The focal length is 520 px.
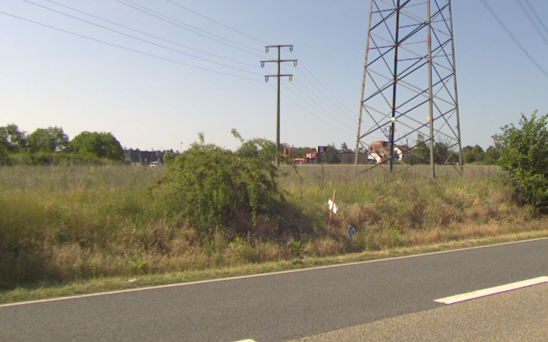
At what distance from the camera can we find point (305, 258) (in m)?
10.4

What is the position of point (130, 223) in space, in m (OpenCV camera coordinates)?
(-3.11, 1.10, 11.73)

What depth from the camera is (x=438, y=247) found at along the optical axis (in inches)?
492

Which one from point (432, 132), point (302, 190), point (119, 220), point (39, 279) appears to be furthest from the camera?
point (432, 132)

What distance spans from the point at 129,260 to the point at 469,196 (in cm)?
1428

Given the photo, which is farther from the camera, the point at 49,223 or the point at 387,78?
the point at 387,78

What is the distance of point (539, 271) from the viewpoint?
9009 mm

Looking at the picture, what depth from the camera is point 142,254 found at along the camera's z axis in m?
10.8

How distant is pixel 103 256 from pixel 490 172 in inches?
725

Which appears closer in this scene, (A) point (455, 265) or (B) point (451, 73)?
(A) point (455, 265)

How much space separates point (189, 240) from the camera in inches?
468

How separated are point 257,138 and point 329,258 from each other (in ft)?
13.5

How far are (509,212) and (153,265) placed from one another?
50.1 ft

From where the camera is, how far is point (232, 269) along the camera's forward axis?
33.4ft

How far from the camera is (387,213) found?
53.3 ft

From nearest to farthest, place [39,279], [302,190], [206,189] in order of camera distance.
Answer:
[39,279] < [206,189] < [302,190]

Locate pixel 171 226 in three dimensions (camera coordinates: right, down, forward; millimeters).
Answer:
(-2312, 1209, 12117)

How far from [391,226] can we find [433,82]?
23.1 meters

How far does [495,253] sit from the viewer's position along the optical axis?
11600 millimetres

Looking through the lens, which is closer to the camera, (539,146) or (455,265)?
(455,265)

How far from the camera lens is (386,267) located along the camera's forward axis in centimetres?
968

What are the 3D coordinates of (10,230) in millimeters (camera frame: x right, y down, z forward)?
(-4889, 1067, 10212)

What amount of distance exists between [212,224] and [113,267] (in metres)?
3.13
